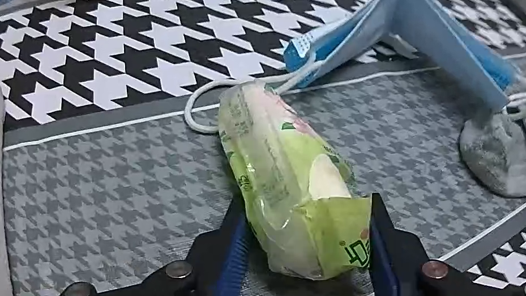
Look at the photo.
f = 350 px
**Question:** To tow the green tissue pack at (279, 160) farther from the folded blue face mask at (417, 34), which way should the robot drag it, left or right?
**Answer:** left

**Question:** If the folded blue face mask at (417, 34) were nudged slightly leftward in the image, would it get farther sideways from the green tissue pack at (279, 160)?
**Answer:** no

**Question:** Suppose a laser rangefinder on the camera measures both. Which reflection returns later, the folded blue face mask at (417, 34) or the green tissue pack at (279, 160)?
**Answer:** the folded blue face mask

